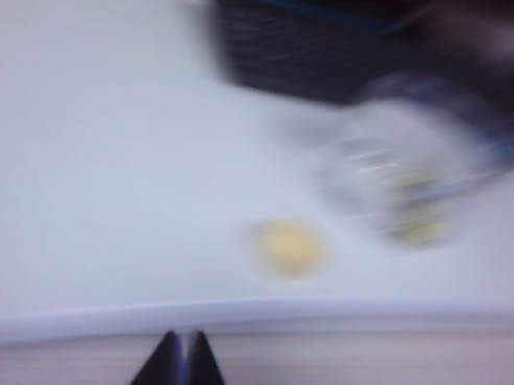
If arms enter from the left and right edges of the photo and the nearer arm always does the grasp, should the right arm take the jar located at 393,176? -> yes
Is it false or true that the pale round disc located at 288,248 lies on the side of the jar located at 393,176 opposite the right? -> true
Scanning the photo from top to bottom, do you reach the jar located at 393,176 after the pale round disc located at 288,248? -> no
